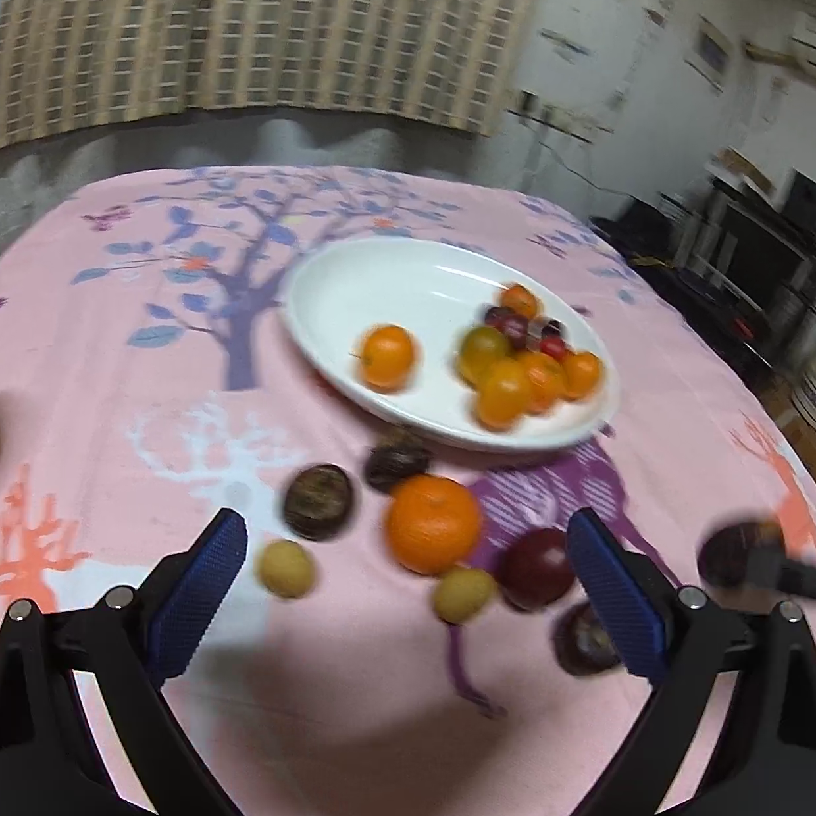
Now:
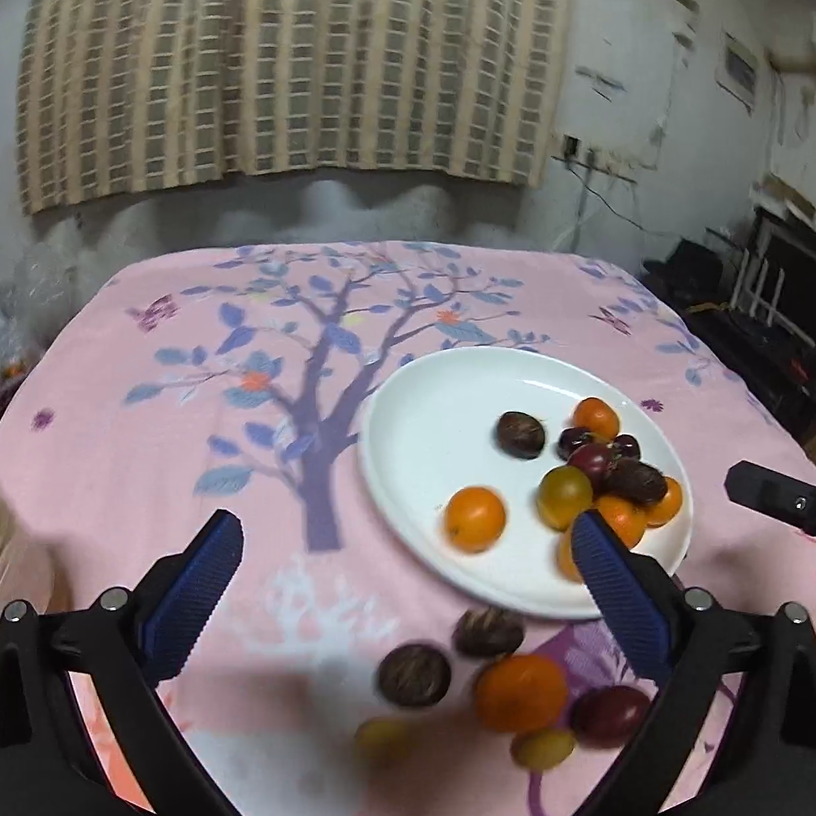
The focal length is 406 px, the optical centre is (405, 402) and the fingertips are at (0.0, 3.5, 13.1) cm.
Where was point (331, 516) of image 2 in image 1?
[251, 362]
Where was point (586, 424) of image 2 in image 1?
[510, 304]
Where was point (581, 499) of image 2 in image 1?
[498, 352]
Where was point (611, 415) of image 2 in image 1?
[535, 301]
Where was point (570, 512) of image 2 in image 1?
[485, 368]
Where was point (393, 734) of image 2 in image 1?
[294, 560]
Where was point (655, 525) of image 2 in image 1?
[575, 397]
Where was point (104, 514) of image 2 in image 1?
[42, 368]
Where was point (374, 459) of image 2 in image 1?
[299, 313]
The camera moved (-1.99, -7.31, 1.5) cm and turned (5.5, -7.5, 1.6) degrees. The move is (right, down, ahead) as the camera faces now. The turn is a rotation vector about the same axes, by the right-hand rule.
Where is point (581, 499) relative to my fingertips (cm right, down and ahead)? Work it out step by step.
Match in image 1: (498, 352)
Lens distortion: too large to triangulate
Depth by eye ≈ 23.7 cm
Right of the camera ≈ 11.2 cm
Down from the camera ≈ 6.2 cm
Offset = (right, down, depth) - fingertips = (11.2, 6.2, 23.7) - (0.0, 3.5, 13.1) = (11.2, 2.7, 10.6) cm
Between the fingers? no
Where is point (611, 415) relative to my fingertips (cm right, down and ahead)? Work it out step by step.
Match in image 1: (535, 301)
Lens distortion: too large to triangulate
Depth by eye ≈ 30.3 cm
Right of the camera ≈ 16.9 cm
Down from the camera ≈ 1.1 cm
Offset = (right, down, depth) - fingertips = (16.9, 1.1, 30.3) - (0.0, 3.5, 13.1) = (16.9, -2.4, 17.2) cm
Between the fingers? no
